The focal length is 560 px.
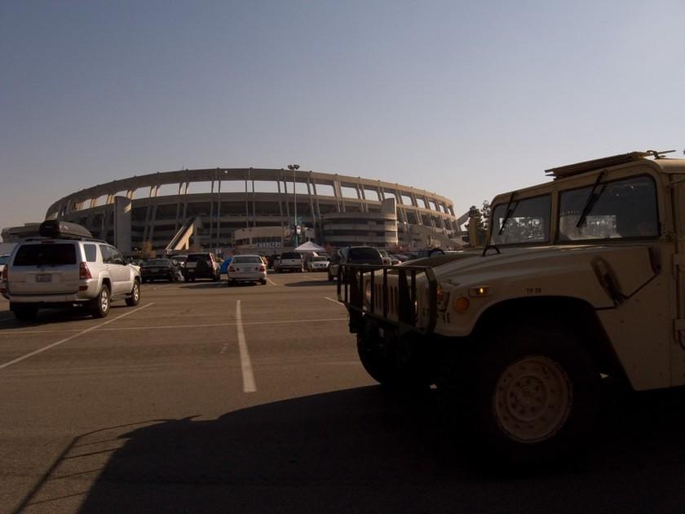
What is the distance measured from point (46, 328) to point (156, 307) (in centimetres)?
413

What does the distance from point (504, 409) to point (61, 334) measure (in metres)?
9.71

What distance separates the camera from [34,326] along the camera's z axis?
39.7 ft

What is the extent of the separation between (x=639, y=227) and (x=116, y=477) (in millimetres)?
4043

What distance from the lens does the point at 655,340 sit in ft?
12.3

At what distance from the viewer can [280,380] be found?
6.59 m

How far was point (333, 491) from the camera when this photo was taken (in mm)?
3494

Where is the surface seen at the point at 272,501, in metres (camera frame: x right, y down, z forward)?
(-0.42, 1.48, 3.37)

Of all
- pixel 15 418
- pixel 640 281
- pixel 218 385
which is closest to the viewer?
pixel 640 281

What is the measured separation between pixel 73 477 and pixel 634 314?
154 inches

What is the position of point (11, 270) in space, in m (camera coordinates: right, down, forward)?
(-7.39, 0.30, 12.48)

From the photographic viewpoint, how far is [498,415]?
11.9ft

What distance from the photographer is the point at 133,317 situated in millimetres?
13383

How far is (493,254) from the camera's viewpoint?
4418mm

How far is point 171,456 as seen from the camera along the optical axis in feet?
13.7

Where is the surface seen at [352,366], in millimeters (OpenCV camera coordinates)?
(132, 1423, 7242)

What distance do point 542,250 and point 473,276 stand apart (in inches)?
29.7

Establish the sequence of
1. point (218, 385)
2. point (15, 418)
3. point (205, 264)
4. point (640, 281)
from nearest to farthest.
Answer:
point (640, 281)
point (15, 418)
point (218, 385)
point (205, 264)

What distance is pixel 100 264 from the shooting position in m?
13.6

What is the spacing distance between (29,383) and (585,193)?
21.2ft

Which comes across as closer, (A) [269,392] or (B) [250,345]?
(A) [269,392]

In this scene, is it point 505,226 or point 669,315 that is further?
point 505,226

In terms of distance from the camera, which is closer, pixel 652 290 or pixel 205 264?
pixel 652 290
